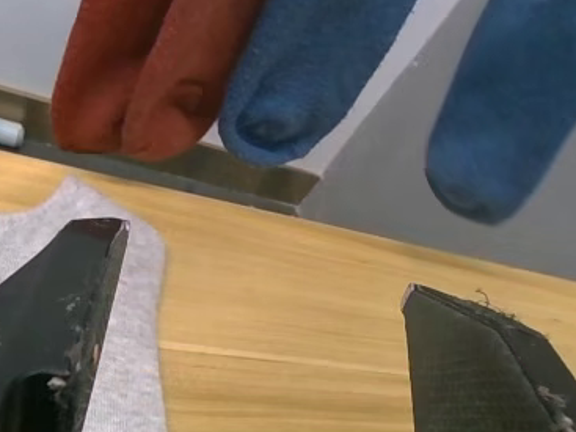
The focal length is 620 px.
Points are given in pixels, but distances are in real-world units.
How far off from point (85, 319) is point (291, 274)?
0.300 metres

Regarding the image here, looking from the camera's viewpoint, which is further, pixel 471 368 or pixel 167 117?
pixel 167 117

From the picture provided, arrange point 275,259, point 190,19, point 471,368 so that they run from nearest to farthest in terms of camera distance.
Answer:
point 471,368 → point 190,19 → point 275,259

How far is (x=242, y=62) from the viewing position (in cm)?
29.8

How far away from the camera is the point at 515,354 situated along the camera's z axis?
0.076 m

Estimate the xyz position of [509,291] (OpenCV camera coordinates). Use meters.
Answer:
(0.151, 0.052, 0.441)

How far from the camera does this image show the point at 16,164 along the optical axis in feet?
1.003

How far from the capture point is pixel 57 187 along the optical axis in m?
0.305

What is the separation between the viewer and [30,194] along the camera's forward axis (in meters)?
0.299

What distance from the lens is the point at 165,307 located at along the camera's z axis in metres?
0.316

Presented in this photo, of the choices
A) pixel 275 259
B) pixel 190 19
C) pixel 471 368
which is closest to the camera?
pixel 471 368

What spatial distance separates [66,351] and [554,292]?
0.458 metres

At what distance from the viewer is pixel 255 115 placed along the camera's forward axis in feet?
1.042

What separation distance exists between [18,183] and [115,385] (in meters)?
0.116

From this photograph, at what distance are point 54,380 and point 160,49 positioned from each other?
0.755 ft

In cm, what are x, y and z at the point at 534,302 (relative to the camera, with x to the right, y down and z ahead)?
(16.9, 6.0, 44.4)

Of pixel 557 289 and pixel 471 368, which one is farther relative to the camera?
pixel 557 289

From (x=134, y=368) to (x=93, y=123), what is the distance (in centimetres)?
11.5

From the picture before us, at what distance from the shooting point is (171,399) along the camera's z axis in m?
0.283

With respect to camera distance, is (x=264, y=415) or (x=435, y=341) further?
(x=264, y=415)

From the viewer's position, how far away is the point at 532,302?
443 mm

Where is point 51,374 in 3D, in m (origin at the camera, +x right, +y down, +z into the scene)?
(-0.024, 0.016, 0.059)

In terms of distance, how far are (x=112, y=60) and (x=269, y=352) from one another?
0.163 metres
